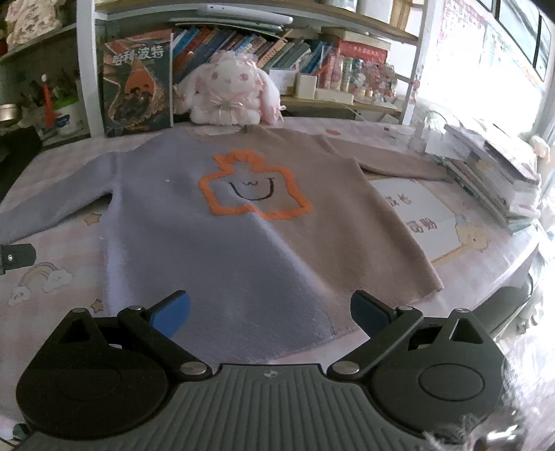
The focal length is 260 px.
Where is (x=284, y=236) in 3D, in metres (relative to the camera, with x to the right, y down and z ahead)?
(0.019, 0.006, 0.288)

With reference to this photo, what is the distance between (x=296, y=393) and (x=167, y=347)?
3.9cm

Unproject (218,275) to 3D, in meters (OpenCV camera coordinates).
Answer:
(-0.046, 0.041, 0.234)

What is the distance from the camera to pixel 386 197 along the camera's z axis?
0.386 meters

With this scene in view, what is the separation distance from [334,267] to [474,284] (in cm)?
21.0

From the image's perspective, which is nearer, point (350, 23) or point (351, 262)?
point (351, 262)

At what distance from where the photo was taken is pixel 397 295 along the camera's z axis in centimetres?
23.7

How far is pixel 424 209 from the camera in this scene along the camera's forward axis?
0.376 metres

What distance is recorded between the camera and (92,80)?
1.316 feet

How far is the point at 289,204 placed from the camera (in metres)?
0.332

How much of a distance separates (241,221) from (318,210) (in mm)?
103

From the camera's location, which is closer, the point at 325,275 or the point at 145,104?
the point at 325,275

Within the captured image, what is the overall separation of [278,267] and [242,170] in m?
0.193

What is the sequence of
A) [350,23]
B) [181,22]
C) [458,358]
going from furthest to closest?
[350,23]
[181,22]
[458,358]

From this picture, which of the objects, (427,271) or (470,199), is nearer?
(427,271)

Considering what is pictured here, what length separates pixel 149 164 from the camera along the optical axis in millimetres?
369

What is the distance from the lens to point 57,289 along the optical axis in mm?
204

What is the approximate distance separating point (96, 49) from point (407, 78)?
89.7cm

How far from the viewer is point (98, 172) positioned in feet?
1.125

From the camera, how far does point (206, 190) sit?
33.3cm

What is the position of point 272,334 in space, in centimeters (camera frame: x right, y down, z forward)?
(0.3, 8.4, 19.9)

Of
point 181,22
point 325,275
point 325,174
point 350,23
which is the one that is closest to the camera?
point 325,275

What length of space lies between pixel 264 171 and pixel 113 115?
1.264 ft
